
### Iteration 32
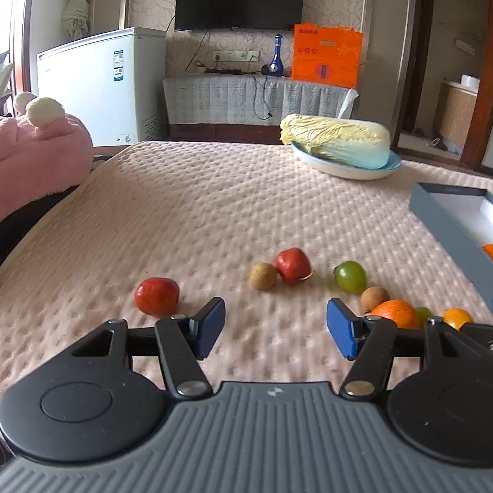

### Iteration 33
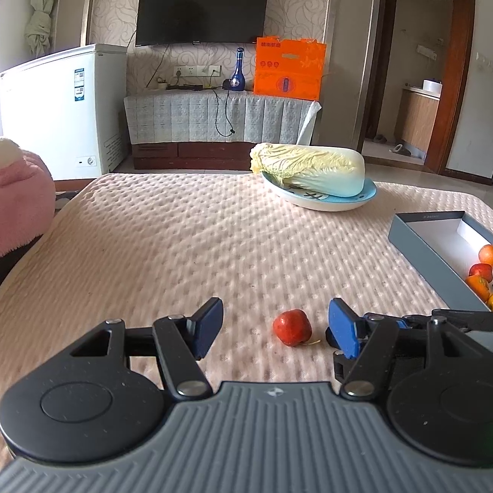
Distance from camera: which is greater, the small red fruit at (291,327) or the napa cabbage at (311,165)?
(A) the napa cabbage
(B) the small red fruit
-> A
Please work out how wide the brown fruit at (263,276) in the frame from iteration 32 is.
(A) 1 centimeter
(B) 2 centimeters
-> B
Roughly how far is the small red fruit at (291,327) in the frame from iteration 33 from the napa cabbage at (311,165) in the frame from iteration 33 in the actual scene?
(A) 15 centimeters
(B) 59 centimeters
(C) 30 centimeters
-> C
